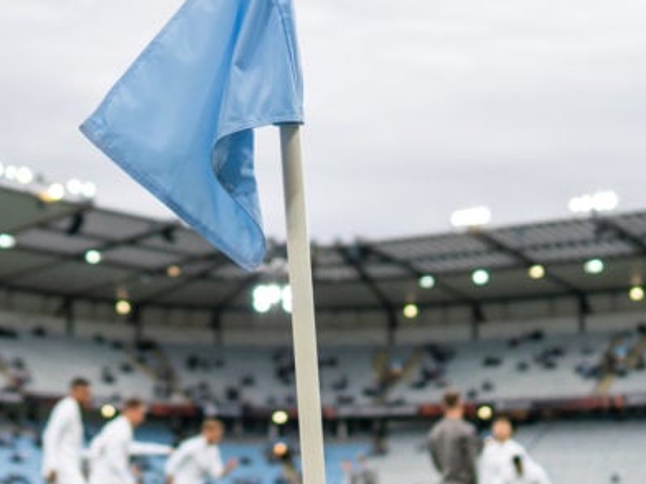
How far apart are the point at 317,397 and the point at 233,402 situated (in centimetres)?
6910

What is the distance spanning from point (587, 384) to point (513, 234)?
444 inches

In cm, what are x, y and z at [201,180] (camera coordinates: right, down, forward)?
(-39, -20, 495)

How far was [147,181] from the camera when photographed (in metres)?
4.77

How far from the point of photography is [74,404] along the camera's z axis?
17.0m

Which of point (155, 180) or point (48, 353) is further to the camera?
point (48, 353)

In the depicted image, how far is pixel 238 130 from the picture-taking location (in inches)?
191

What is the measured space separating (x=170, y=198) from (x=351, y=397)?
69.5 meters

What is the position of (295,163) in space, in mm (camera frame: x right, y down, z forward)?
(-82, -235, 4665)

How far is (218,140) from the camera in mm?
4858

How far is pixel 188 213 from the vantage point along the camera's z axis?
488cm

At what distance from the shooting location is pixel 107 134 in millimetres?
4826

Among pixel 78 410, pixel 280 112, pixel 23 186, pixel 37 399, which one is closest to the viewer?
pixel 280 112

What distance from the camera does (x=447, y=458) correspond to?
55.5ft

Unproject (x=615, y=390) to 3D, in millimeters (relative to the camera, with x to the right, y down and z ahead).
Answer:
(12438, 6304, 68165)

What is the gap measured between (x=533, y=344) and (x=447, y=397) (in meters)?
57.6

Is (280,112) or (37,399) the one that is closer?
(280,112)

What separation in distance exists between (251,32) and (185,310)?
7316 cm

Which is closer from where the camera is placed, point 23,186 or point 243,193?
point 243,193

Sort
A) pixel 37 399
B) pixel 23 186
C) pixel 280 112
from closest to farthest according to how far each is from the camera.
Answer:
pixel 280 112, pixel 23 186, pixel 37 399

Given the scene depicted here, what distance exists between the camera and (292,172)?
4.64m

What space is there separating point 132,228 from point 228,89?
177ft

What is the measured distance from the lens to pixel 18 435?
6418 centimetres
